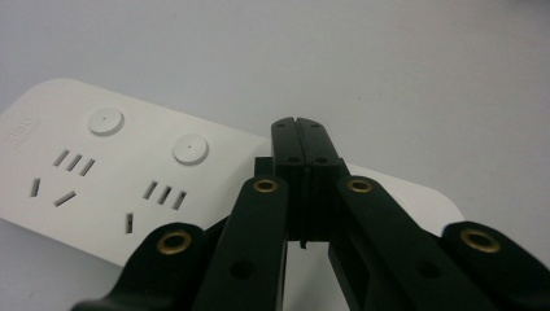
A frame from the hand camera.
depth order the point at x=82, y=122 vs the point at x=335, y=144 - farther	point at x=335, y=144
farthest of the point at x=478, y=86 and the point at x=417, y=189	point at x=478, y=86
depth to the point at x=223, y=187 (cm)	11.1
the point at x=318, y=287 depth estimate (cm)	11.7
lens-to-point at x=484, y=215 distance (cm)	13.9
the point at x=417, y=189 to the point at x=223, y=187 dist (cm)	7.8
